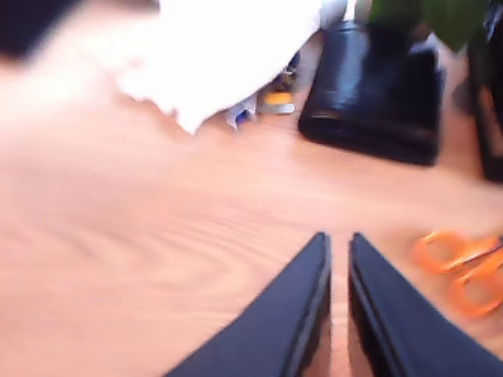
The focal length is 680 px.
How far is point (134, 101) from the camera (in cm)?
46.1
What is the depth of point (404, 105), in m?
0.46
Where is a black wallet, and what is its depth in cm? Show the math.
Pixel: (373, 102)
Endpoints: (315, 77), (440, 106)
Apparent span = sqrt((440 - 315)**2 + (106 - 77)**2) = 128 px
Real span ~ 8.7 cm
Distance from the camera = focal length * real span / apparent span = 680 * 8.7 / 128 = 46.2 cm
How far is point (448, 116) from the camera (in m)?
0.50
